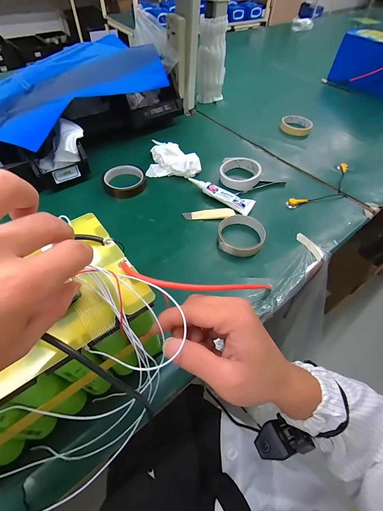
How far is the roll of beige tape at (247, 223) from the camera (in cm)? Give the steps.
Edges: (217, 235), (266, 235)
Physical size ≈ 8.8 cm
Size in pixels = 266 − 217 = 49 px
Focal length ≈ 250 px
Depth = focal length × physical size ÷ size in pixels = 250 × 8.8 ÷ 49 = 44.9 cm
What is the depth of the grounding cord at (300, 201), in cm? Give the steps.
Edges: (287, 206), (348, 165)
Physical size ≈ 16.1 cm
Size in pixels = √((348 − 287)² + (206 − 165)²) = 73 px
Depth = focal length × physical size ÷ size in pixels = 250 × 16.1 ÷ 73 = 55.1 cm
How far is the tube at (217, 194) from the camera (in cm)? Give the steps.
Edges: (188, 179), (253, 206)
Physical size ≈ 14.8 cm
Size in pixels = √((253 − 188)² + (206 − 179)²) = 70 px
Depth = focal length × physical size ÷ size in pixels = 250 × 14.8 ÷ 70 = 52.9 cm
